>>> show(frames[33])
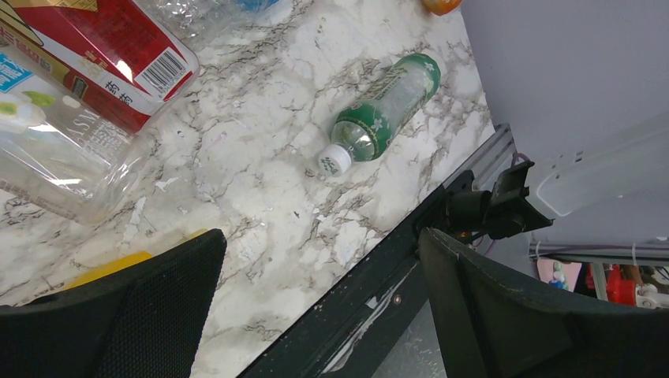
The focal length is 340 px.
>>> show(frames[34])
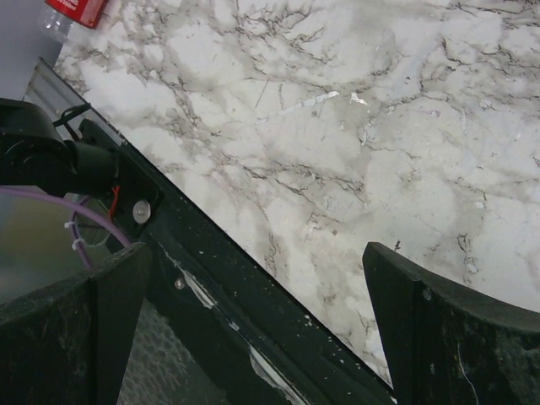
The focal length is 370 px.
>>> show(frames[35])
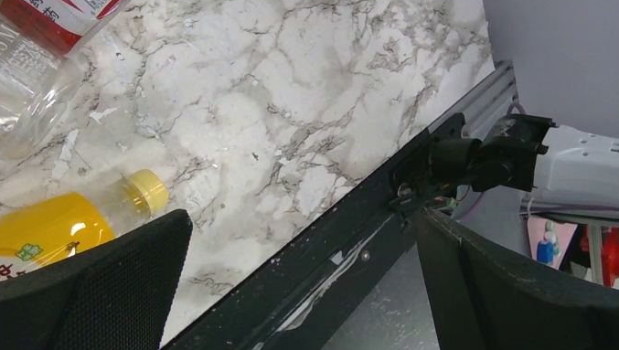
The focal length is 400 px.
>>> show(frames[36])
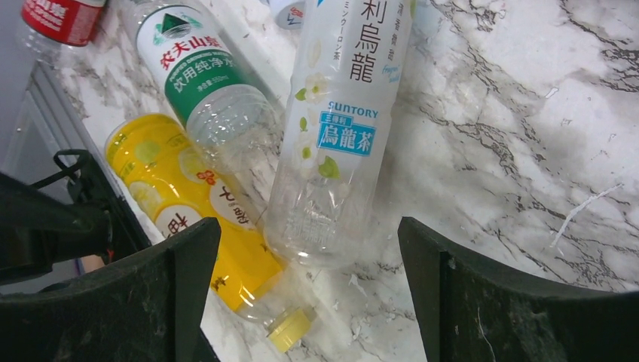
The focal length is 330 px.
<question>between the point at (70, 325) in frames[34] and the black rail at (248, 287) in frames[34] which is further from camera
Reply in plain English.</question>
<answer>the black rail at (248, 287) in frames[34]</answer>
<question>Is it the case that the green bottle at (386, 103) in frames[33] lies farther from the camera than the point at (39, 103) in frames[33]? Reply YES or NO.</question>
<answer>YES</answer>
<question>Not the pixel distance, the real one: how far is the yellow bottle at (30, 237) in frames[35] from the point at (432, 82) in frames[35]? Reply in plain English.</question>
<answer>About 49.4 centimetres.</answer>
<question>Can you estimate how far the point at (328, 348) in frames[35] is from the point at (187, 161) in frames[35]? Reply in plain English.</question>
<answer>About 25.8 centimetres, straight-line.</answer>
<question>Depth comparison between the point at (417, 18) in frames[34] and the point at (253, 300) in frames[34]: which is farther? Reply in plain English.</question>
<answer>Farther: the point at (253, 300) in frames[34]</answer>
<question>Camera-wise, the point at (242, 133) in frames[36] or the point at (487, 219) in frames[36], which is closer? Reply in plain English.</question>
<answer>That's the point at (487, 219) in frames[36].</answer>
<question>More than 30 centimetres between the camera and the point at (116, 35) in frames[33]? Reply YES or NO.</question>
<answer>NO</answer>
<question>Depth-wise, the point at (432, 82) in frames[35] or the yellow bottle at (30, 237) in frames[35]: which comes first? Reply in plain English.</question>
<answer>The yellow bottle at (30, 237) in frames[35], I think.</answer>
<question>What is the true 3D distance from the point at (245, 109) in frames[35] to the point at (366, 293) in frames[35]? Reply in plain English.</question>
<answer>~26.2 centimetres</answer>
